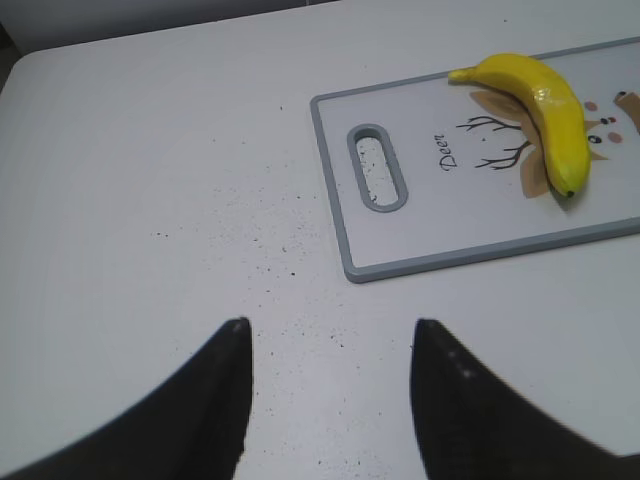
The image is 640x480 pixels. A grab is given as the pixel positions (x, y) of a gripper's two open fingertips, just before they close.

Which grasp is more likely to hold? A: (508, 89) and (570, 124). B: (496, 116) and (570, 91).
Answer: B

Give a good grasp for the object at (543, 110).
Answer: [[507, 126], [598, 150]]

